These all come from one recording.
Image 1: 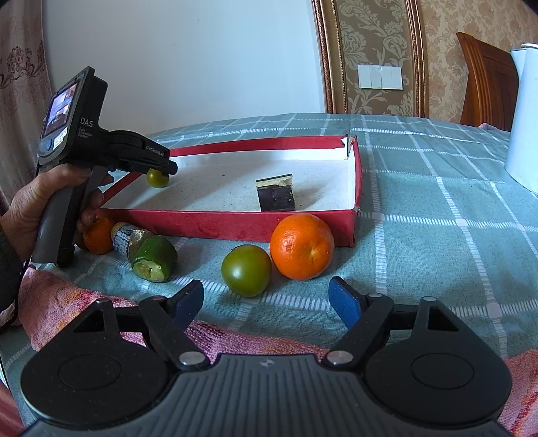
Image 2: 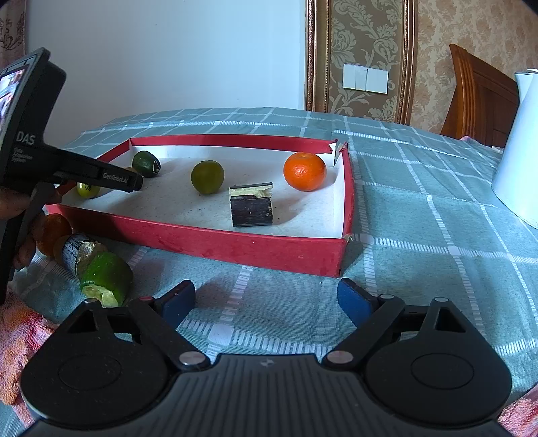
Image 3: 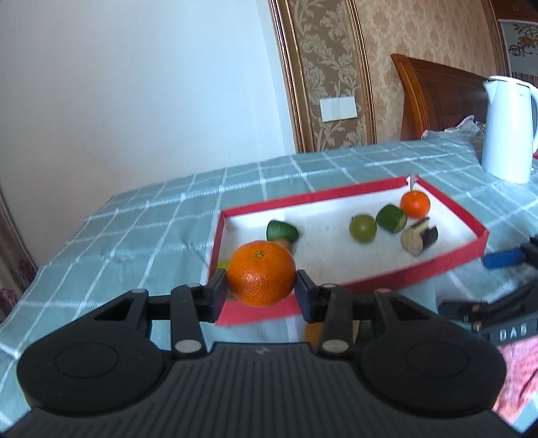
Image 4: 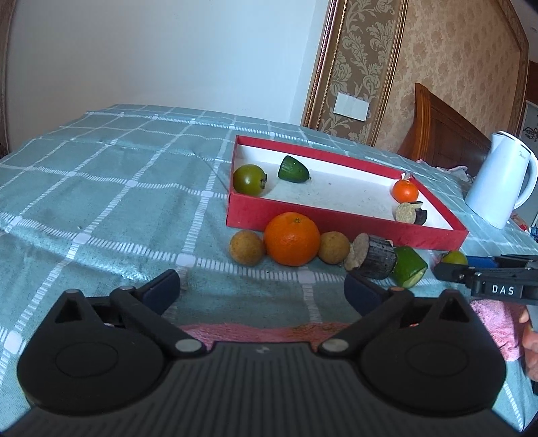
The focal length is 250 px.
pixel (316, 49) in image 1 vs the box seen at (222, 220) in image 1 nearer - the box seen at (222, 220) in image 1
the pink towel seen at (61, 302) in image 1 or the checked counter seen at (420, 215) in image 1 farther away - the checked counter
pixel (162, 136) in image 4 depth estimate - 402 mm
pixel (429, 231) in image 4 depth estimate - 236 mm
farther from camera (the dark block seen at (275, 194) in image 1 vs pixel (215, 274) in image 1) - the dark block seen at (275, 194) in image 1
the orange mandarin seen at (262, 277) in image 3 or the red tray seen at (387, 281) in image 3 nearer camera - the orange mandarin
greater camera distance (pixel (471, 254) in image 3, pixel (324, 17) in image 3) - pixel (324, 17) in image 3
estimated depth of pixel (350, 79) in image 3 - 870 mm
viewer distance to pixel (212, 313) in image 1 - 162 mm
